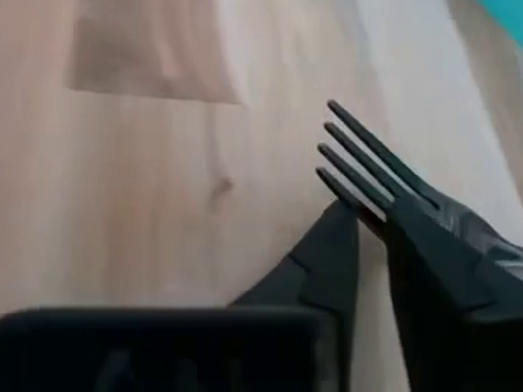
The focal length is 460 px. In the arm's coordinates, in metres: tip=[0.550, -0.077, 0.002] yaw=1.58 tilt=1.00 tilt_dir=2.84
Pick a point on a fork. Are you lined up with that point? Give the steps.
Fork: at (401, 182)
Spot straight below the gripper: (370, 218)
Error right in the image ~ 0.007 m
Error up in the image ~ 0.009 m
Image right, in the arm's axes = (cos(yaw), sin(yaw)) = (cos(1.58), sin(1.58)) = (-0.009, 1.000)
Image up, in the arm's axes = (-sin(yaw), cos(yaw)) = (-1.000, -0.009)
Move = error right * image right + error up * image up = 0.007 * (-0.009, 1.000) + 0.009 * (-1.000, -0.009) = (-0.009, 0.007) m
Target = tip + move = (0.550, -0.077) + (-0.009, 0.007) = (0.541, -0.070) m
Distance to move = sqrt((-0.009)**2 + 0.007**2) = 0.011 m
Lined up (within 0.02 m)? 0.011 < 0.02, so yes
